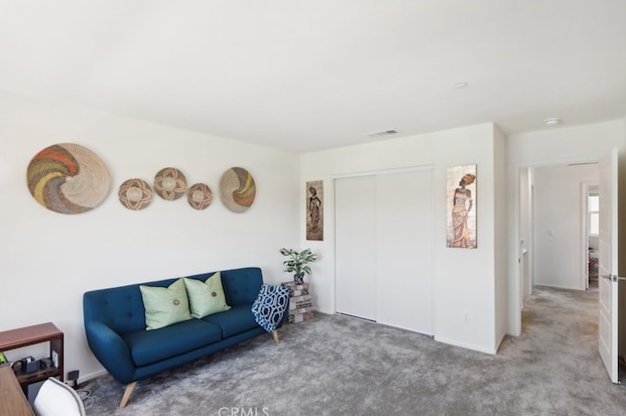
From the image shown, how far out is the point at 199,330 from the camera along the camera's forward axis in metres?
2.92

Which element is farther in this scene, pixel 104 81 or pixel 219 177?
pixel 219 177

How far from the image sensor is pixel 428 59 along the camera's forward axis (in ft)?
6.67

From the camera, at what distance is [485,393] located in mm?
2630

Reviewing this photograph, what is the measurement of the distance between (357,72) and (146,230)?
255 cm

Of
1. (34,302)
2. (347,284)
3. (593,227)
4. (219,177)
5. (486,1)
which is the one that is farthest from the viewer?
(593,227)

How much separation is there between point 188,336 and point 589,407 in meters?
3.14

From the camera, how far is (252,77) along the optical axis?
230cm

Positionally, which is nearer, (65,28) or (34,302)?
(65,28)

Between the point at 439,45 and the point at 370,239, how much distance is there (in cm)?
302

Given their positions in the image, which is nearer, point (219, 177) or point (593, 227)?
point (219, 177)

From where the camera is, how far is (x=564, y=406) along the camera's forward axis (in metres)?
2.45

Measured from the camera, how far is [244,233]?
4.30m

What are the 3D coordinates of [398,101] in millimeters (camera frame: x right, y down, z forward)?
(725, -902, 2788)

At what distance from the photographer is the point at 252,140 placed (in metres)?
4.21

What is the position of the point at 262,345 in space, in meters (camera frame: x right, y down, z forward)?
(-0.55, 1.51, 3.63)

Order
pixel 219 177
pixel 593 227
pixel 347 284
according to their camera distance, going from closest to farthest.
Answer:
pixel 219 177 < pixel 347 284 < pixel 593 227

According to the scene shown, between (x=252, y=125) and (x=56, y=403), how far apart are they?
2.85 meters

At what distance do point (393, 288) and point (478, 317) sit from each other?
1.10 meters

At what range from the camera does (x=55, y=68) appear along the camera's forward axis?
219 centimetres

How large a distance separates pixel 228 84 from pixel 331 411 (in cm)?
251

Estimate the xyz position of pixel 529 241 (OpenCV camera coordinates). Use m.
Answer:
(3.93, 0.60, 5.97)

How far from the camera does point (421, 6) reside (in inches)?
59.1
